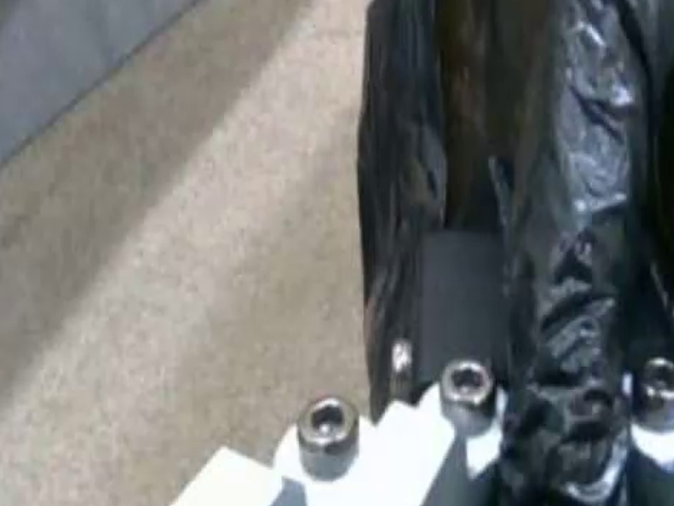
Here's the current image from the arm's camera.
| viewer distance to the surface at (434, 206) (m) | 0.126 |
| the surface at (276, 104) camera range (m) | 0.591 |
| deeper object, the surface at (193, 259) vs the surface at (256, 30) | surface at (256, 30) |
| camera-to-surface at (115, 373) distance (m) | 0.507 |
| viewer distance to the surface at (22, 98) (m) | 0.572 |
| range to the surface at (17, 52) (m) | 0.551 |
